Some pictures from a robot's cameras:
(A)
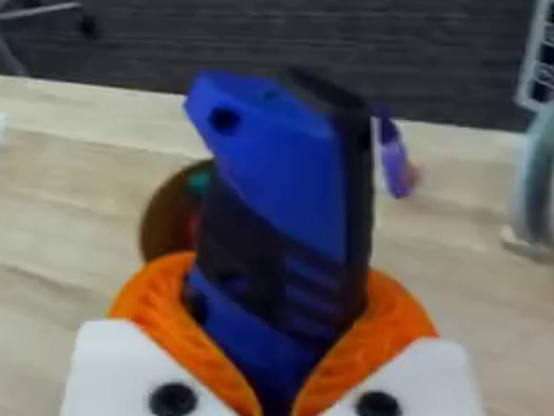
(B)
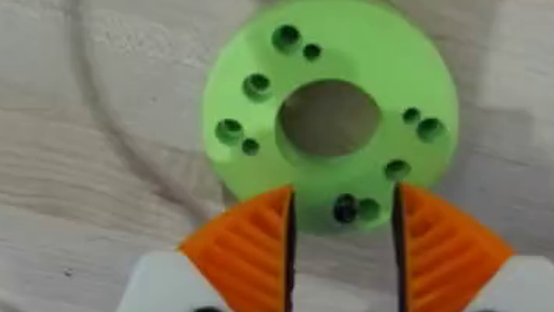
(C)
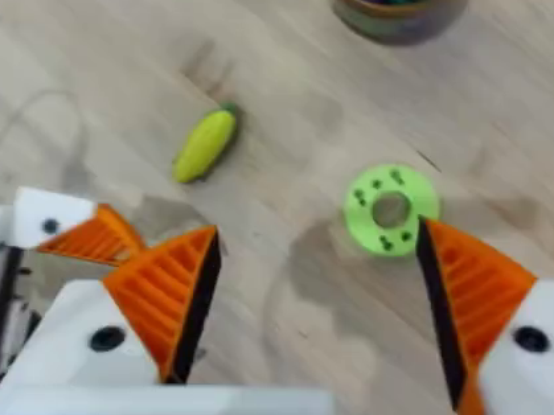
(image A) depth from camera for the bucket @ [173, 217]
0.63 m
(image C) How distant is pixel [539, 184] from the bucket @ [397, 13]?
0.21 m
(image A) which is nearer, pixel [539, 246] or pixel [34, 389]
pixel [539, 246]
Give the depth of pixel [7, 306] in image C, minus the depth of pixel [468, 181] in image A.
-0.28 m
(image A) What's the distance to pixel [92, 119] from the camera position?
0.85 m
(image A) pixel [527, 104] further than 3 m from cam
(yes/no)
no
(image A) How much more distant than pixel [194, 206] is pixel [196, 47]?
1.65 m
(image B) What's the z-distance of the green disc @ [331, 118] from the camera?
0.21 m
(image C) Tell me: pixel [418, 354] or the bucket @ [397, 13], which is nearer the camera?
the bucket @ [397, 13]
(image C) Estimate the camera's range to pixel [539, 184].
0.45 m
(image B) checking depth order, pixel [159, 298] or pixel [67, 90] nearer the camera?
pixel [159, 298]
